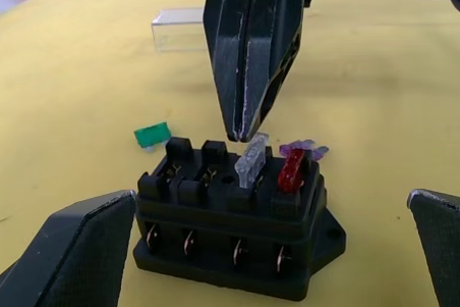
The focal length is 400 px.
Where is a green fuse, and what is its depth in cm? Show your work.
Pixel: (157, 134)
Edge pixels: (136, 140), (168, 129)
Span in pixels = sqrt((168 - 136)^2 + (140 - 129)^2) = 34 px
True span ≈ 1.8 cm
Distance = focal length * true span / span in pixels = 400 * 1.8 / 34 = 21.2 cm
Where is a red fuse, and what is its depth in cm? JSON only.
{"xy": [290, 177], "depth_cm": 12.7}
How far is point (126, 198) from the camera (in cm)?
9.8
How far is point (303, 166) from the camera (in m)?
0.137
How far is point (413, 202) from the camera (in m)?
0.100
